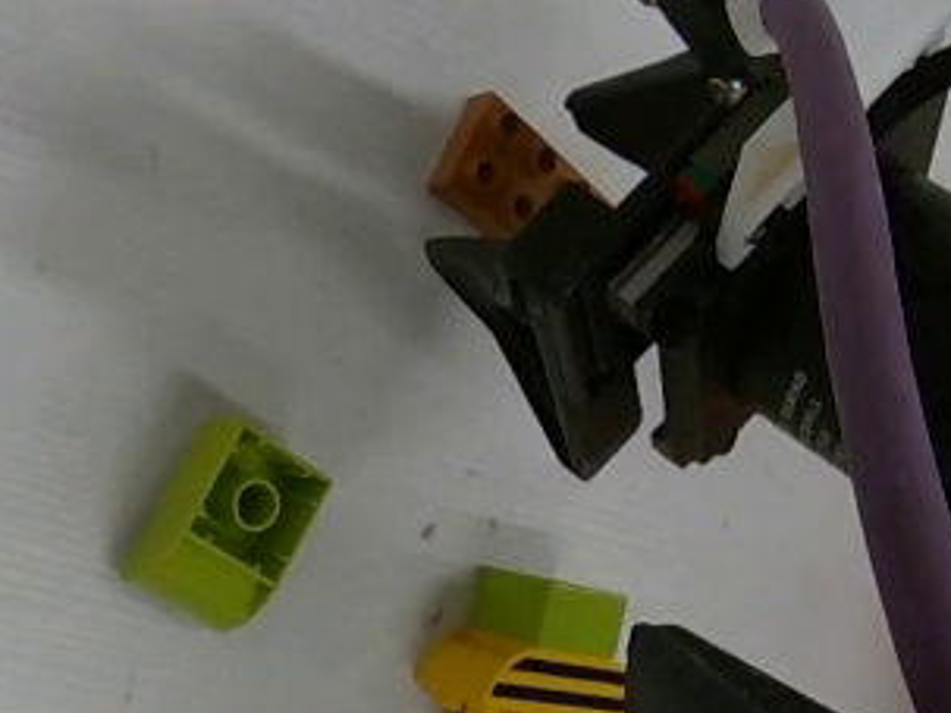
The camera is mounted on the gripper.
> Tell me whether the lime plastic brick at (240, 504) needs to go down or up in the image to reach the green lego at (553, 614).
Down.
> In the wrist camera image, does the lime plastic brick at (240, 504) need to be moved right or left to be at the green lego at (553, 614)?
Right.
> So the gripper opens to 2 cm. Is the lime plastic brick at (240, 504) too wide for it?
Yes.
